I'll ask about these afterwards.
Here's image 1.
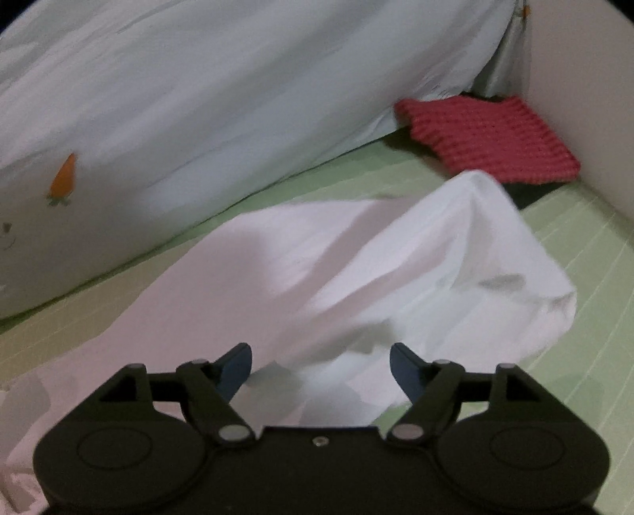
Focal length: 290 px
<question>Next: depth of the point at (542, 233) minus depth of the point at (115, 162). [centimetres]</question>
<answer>4.5 centimeters</answer>
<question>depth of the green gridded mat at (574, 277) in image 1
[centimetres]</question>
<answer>24.0 centimeters</answer>
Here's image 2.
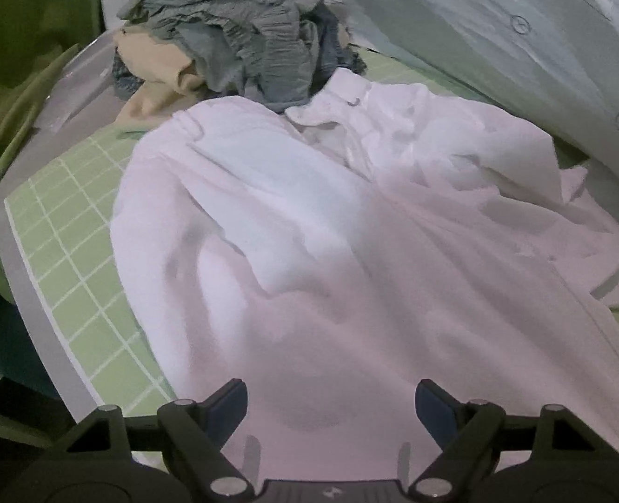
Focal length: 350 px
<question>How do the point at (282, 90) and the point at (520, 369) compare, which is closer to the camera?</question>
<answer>The point at (520, 369)</answer>
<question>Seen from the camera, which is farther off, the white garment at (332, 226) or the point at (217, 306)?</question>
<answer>The white garment at (332, 226)</answer>
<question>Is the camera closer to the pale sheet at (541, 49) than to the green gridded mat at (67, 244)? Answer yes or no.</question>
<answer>No</answer>
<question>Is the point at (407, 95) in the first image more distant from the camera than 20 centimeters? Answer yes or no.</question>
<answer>Yes</answer>
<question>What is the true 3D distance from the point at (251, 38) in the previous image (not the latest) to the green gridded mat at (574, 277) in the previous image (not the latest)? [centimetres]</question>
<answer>43.4 centimeters</answer>
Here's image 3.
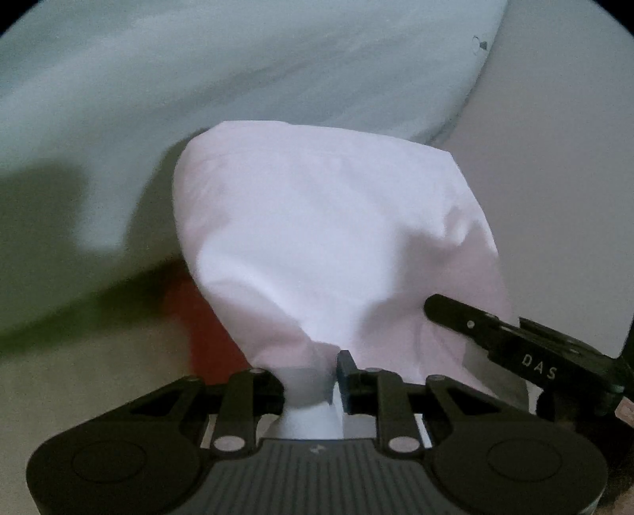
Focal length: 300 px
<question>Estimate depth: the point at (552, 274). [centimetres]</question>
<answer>27.0 centimeters</answer>
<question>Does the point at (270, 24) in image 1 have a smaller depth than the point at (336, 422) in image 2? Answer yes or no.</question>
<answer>No</answer>
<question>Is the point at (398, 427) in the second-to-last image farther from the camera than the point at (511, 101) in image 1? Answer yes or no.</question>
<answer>No</answer>
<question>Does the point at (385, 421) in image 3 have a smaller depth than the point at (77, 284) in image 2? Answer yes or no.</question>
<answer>Yes</answer>
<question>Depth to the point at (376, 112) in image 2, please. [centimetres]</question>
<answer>39.0 centimeters</answer>
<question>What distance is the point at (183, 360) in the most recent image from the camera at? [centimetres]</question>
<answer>28.6 centimeters</answer>
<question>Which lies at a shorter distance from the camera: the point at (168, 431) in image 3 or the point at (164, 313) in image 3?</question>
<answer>The point at (168, 431) in image 3</answer>
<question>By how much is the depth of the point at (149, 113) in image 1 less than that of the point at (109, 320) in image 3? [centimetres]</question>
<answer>4.3 centimeters</answer>
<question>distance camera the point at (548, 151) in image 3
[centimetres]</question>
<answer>24.7 centimeters</answer>
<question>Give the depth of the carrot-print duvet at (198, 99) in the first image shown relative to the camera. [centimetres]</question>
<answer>25.0 centimeters</answer>
